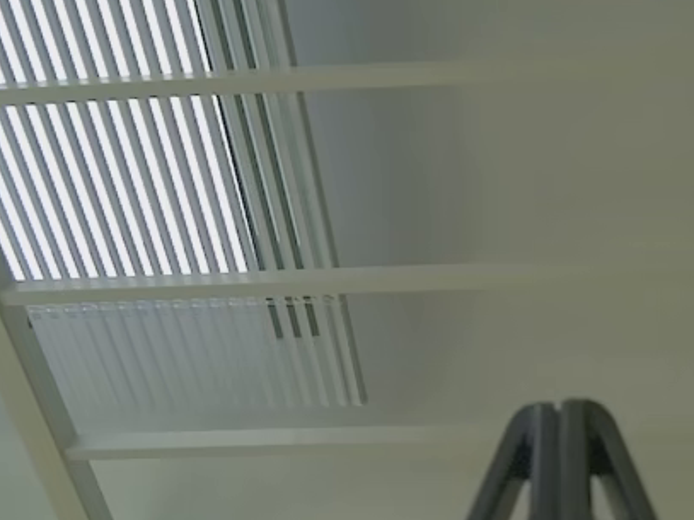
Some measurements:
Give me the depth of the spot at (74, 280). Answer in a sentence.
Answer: The range from the camera to the spot at (74, 280) is 94.9 centimeters.
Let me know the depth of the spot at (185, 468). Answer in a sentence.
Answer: In camera coordinates, the spot at (185, 468) has a depth of 113.7 centimeters.
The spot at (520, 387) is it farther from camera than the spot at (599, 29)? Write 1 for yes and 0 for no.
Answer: 1
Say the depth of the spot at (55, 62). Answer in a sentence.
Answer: From the lens, the spot at (55, 62) is about 89.5 centimeters away.
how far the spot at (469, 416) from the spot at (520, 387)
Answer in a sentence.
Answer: A straight line from the spot at (469, 416) to the spot at (520, 387) would be 8.5 centimeters long.
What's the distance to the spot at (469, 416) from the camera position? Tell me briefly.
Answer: The spot at (469, 416) sits 111.6 centimeters from the camera.
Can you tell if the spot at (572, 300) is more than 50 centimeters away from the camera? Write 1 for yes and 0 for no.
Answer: 1
